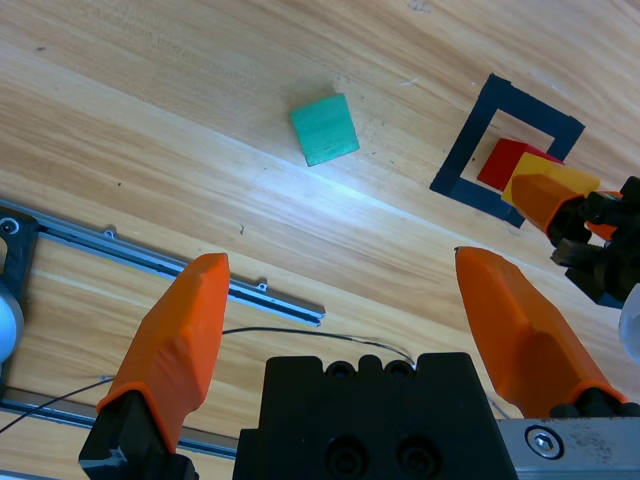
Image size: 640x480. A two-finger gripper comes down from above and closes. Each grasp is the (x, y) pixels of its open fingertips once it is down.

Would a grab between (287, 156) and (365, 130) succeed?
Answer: Yes

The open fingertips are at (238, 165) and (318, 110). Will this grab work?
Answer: No

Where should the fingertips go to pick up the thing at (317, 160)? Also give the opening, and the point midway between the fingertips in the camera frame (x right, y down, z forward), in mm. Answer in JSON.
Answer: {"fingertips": [[283, 140], [359, 113]], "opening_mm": 62, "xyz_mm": [2, -90, 304]}

